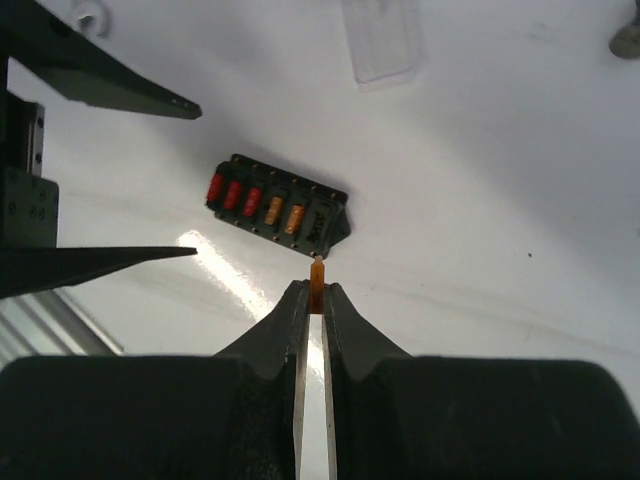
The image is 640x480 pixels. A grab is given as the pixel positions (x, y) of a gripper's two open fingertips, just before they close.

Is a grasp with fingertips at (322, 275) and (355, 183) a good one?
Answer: No

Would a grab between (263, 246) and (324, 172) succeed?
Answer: Yes

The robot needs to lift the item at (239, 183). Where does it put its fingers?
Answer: [[268, 251], [299, 161]]

